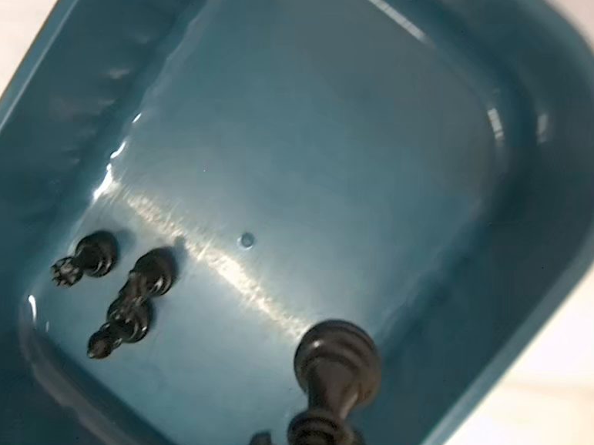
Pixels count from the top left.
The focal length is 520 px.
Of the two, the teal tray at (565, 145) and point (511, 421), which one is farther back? Point (511, 421), it's more distant.
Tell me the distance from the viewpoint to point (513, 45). 15.2 centimeters from the camera.
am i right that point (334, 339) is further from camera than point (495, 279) nope
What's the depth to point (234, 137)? The depth is 21.3 centimeters.
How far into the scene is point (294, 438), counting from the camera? About 9.9 centimeters.
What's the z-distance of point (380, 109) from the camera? Roughly 20.2 centimeters.
